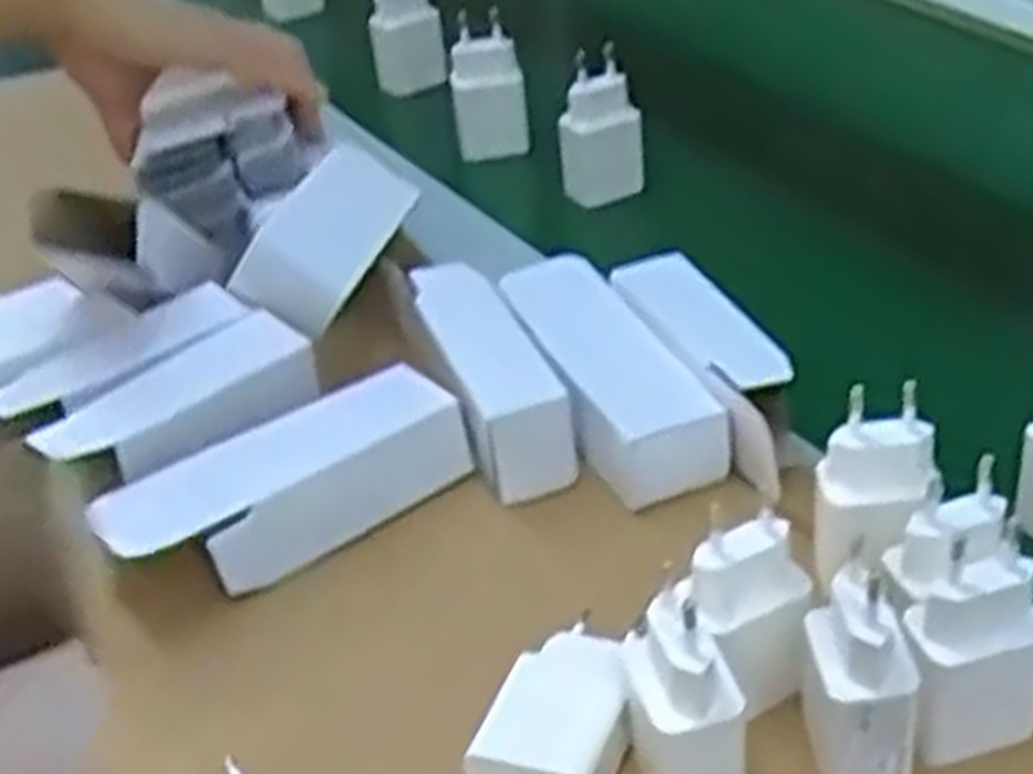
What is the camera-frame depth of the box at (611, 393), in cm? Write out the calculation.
Edges: (514, 271), (703, 487)
Physical span across the view ~ 11.6 cm
Span in the image = sqrt((703 - 514)**2 + (487 - 271)**2) = 287 px
Focal length ~ 1410 px
Distance = focal length * physical span / span in the image = 1410 * 11.6 / 287 = 57.0 cm
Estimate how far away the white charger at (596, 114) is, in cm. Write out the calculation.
Edges: (580, 49), (594, 209)
Physical span across the view ~ 8.7 cm
Span in the image = sqrt((594 - 580)**2 + (209 - 49)**2) = 161 px
Distance = focal length * physical span / span in the image = 1410 * 8.7 / 161 = 76.2 cm
